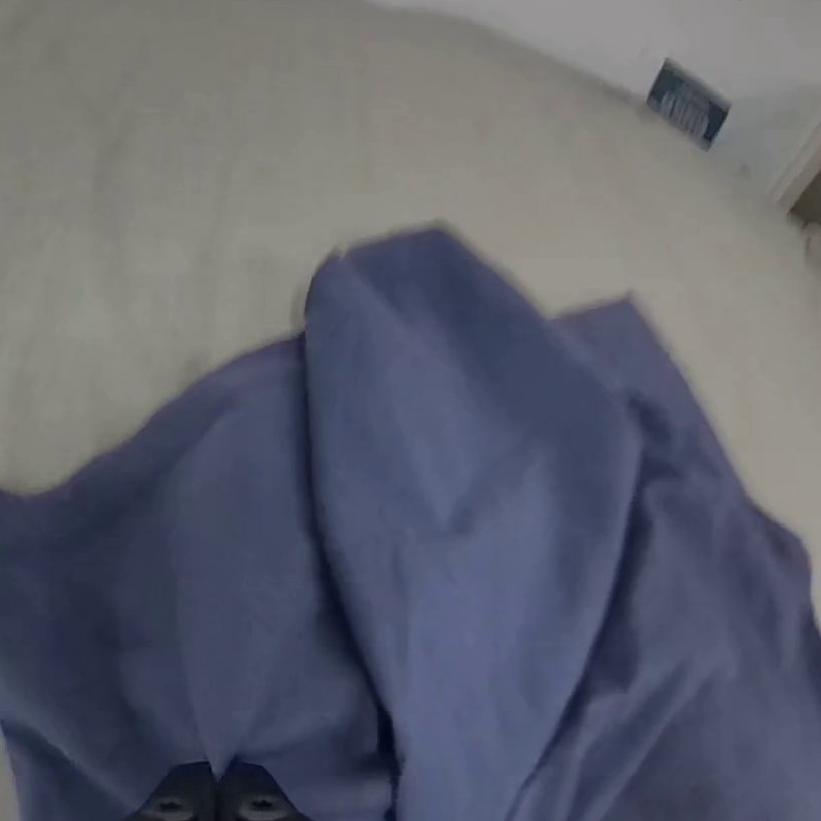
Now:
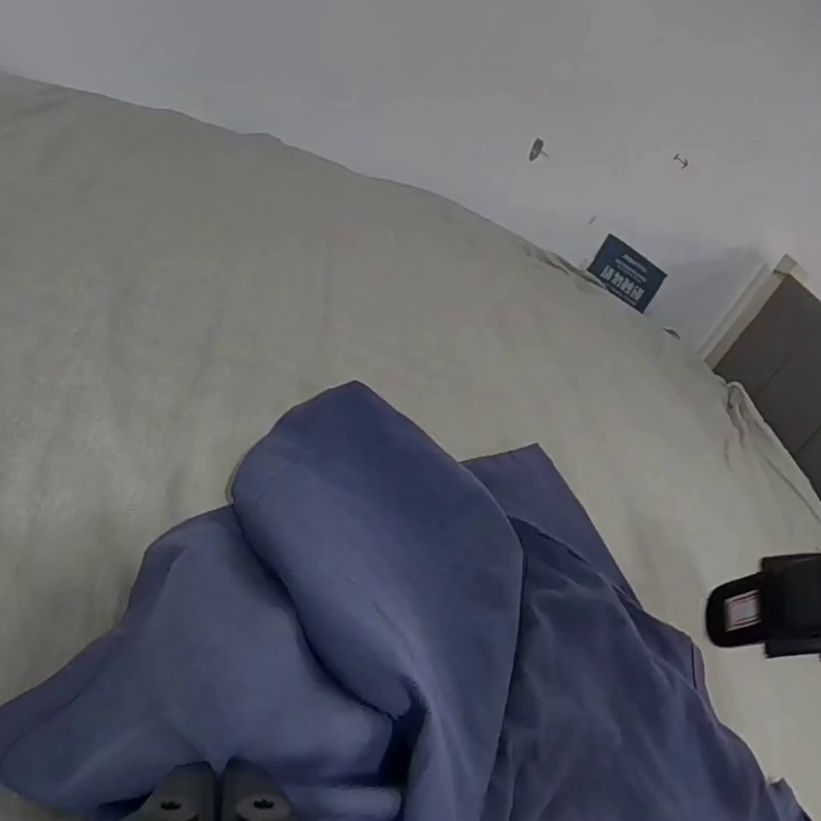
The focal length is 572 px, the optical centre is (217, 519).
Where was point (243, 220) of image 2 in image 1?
[252, 56]
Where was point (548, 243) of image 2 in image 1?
[600, 70]
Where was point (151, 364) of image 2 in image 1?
[150, 228]
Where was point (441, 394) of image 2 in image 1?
[512, 236]
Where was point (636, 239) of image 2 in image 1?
[696, 66]
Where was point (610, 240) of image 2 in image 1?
[668, 67]
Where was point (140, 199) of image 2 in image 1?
[126, 48]
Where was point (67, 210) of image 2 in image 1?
[38, 73]
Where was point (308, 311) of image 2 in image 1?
[341, 146]
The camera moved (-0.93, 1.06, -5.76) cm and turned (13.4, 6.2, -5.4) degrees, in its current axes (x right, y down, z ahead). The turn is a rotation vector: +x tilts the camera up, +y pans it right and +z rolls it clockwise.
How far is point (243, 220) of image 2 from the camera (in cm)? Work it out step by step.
Match in image 1: (252, 56)
Lens distortion: too large to triangulate
Depth by eye ≈ 47.7 cm
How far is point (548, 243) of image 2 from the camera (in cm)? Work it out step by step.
Match in image 1: (600, 70)
Lens distortion: too large to triangulate
Depth by eye ≈ 89.0 cm
